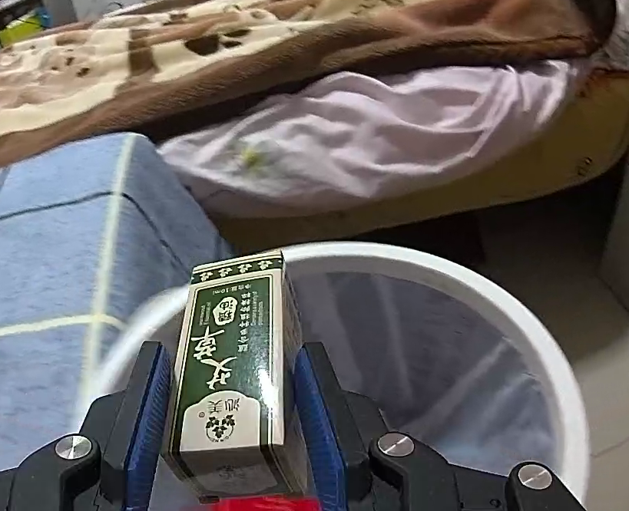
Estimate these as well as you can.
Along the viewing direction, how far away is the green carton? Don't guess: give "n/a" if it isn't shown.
around 11.0cm
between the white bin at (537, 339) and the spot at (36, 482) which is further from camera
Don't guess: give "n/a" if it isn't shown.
the white bin at (537, 339)
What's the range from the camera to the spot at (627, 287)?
around 77.7cm
